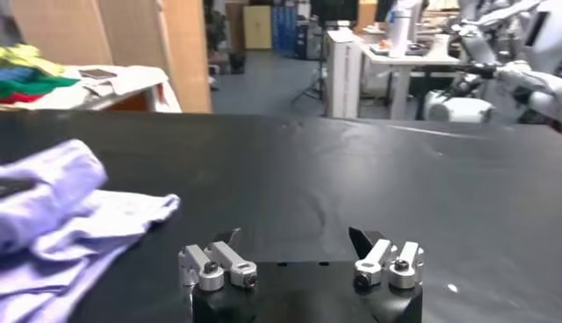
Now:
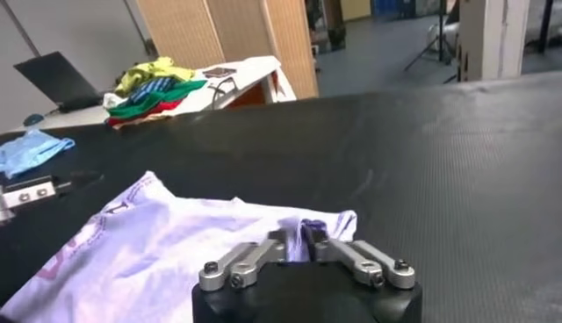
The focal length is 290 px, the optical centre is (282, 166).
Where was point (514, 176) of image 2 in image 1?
[289, 177]
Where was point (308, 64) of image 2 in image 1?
[204, 82]
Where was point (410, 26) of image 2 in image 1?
[301, 66]
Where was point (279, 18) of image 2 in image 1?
[176, 33]
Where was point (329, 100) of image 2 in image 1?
[193, 115]
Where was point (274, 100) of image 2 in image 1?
[157, 110]
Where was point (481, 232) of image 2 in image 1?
[255, 208]
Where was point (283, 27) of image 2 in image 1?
[179, 42]
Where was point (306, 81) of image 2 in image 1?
[200, 97]
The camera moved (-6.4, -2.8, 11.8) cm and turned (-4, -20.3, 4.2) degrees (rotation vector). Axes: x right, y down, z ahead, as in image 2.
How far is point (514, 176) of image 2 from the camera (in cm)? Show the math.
In image 1: (289, 177)
Lens distortion: small
With the camera's turn undone = (289, 177) rotated by (4, 20.3, -4.2) degrees = (397, 152)
Parallax in x = 397 - 514 = -117 px
Pixels from centre = 397 - 282 = 115 px
Depth = (focal length × move right - pixels from centre × move ahead) / parallax = (290 × (-6.4) - 115 × 11.8) / (-117) = (-1856 - 1357) / (-117) = -3213 / (-117) = 27.5 cm
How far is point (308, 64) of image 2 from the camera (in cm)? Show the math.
In image 1: (204, 82)
Lens distortion: small
With the camera's turn undone = (204, 82) rotated by (4, 20.3, -4.2) degrees = (301, 65)
Parallax in x = 301 - 308 = -7 px, too small to triangulate
Depth ≈ 256.4 cm
